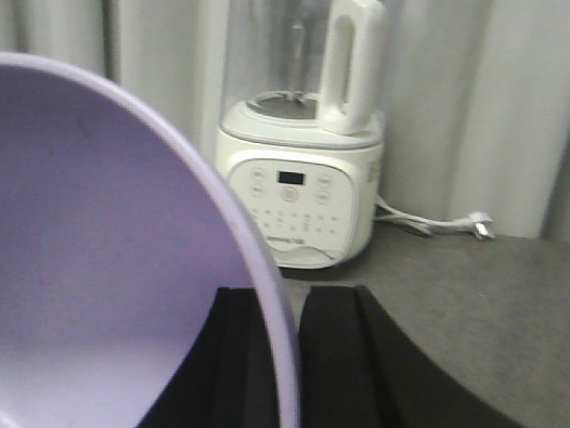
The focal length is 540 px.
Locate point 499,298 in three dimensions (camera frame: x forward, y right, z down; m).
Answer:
(0.640, 0.252, 0.099)

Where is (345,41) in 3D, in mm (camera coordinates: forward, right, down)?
(578, 66, -189)

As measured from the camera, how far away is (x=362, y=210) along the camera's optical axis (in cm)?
61.1

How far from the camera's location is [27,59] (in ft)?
0.36

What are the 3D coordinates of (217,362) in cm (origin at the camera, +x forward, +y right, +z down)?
(8.9, -1.1, 2.4)

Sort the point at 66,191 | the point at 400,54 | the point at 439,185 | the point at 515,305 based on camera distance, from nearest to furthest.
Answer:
the point at 66,191, the point at 515,305, the point at 400,54, the point at 439,185

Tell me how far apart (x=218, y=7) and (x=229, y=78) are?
3.87 inches

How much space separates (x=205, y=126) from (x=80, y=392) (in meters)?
0.64

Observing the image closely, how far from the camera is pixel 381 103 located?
0.61m

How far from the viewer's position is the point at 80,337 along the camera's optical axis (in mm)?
165

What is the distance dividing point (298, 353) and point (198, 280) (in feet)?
0.20

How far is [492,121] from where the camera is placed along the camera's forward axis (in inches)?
28.97

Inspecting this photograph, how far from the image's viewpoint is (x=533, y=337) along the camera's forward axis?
0.58 m

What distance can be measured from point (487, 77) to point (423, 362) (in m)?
0.71

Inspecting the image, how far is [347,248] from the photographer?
618 mm

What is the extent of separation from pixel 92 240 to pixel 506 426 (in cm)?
12.0

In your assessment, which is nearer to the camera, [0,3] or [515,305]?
[515,305]

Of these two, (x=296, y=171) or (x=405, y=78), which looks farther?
(x=405, y=78)

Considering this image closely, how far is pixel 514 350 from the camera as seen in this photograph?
55.9 cm

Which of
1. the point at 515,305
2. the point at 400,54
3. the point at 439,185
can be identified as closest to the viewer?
the point at 515,305

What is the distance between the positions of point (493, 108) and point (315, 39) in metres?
0.29

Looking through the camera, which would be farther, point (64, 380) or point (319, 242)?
point (319, 242)

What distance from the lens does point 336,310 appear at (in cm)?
10.9
